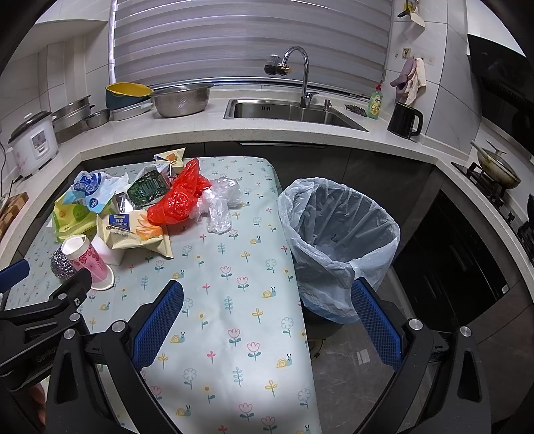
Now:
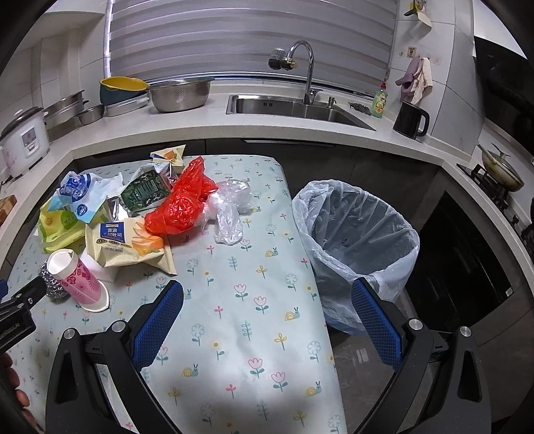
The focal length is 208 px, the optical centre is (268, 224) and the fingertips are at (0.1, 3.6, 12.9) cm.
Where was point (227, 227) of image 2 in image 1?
[218, 218]
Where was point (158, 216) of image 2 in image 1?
[158, 208]
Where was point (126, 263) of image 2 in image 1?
[131, 246]
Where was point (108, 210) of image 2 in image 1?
[116, 204]
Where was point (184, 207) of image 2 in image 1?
[181, 200]
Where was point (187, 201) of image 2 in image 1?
[183, 196]
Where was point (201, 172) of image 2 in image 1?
[197, 172]
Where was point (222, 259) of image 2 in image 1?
[212, 245]
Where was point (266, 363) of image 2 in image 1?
[243, 333]
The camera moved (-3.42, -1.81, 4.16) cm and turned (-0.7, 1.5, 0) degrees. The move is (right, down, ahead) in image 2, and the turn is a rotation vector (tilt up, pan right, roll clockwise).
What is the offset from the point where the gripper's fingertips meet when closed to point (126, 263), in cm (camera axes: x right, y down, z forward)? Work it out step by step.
Same point in image 1: (131, 246)
Lens distortion: too large to triangulate
Depth by eye: about 20.5 cm
Right of the camera: about -17.1 cm
Down from the camera: about 4.7 cm
From the fingertips = (right, down, depth) - fingertips = (-17.1, 4.7, 20.5) - (0.1, 3.6, 12.9) = (-17.2, 1.1, 7.6) cm
Between the fingers? no
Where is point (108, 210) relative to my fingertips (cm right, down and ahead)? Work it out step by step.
Same point in image 1: (116, 204)
Lens distortion: too large to triangulate
Depth by eye: about 23.9 cm
Right of the camera: about -23.7 cm
Down from the camera: about -2.0 cm
From the fingertips = (right, down, depth) - fingertips = (-23.7, -2.0, 23.9) - (0.1, 3.6, 12.9) = (-23.8, -5.6, 11.0) cm
Between the fingers? no
